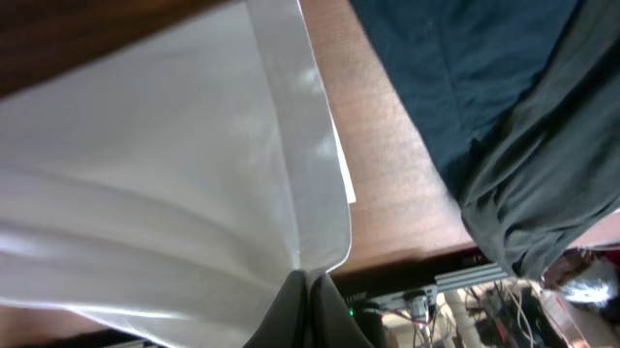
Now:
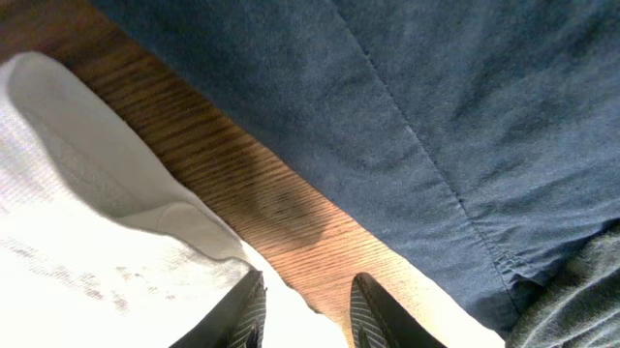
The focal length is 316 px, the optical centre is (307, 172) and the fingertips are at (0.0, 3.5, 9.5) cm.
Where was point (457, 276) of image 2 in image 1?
[440, 136]
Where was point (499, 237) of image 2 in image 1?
[466, 103]
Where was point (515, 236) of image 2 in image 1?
[475, 104]
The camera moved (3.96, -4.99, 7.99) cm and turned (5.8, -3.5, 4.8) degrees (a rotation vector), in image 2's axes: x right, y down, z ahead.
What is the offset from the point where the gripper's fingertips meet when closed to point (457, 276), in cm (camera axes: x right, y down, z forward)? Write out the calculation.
In image 1: (440, 136)
Lens distortion: small
Corrected for the turn = (440, 136) rotated by (-5.8, 3.5, -4.8) degrees = (460, 156)
Parallax in y = 156 − 276 = -120 px
Pixels from centre = 156 − 172 = -16 px
Depth = (focal length × move down − pixels from centre × move ahead) / parallax = (316 × (-4.99) − (-16) × 7.99) / (-120) = (-1576.84 − (-127.84)) / (-120) = -1449 / (-120) = 12.1 cm
Right of the camera = (x − centre x) × depth / focal length = (457 − 307) × 12.1 / 316 = 5.7 cm
Down from the camera = (y − centre y) × depth / focal length = (276 − 172) × 12.1 / 316 = 4.0 cm
Offset = (right, down, depth) − fingertips = (5.7, 4.0, 12.1) − (0.0, 3.5, 9.5) = (5.7, 0.5, 2.6) cm
Between the fingers? no
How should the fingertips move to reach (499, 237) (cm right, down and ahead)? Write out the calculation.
In image 1: (466, 103)
Lens distortion: small
Corrected for the turn = (466, 103) rotated by (-5.8, 3.5, -4.8) degrees = (482, 120)
Parallax in y = 120 − 237 = -117 px
Pixels from centre = 120 − 172 = -52 px
Depth = (focal length × move down − pixels from centre × move ahead) / parallax = (316 × (-4.99) − (-52) × 7.99) / (-117) = (-1576.84 − (-415.48)) / (-117) = -1161.36 / (-117) = 9.9 cm
Right of the camera = (x − centre x) × depth / focal length = (499 − 307) × 9.9 / 316 = 6.0 cm
Down from the camera = (y − centre y) × depth / focal length = (237 − 172) × 9.9 / 316 = 2.0 cm
Offset = (right, down, depth) − fingertips = (6.0, 2.0, 9.9) − (0.0, 3.5, 9.5) = (6.0, -1.5, 0.4) cm
Between the fingers? no
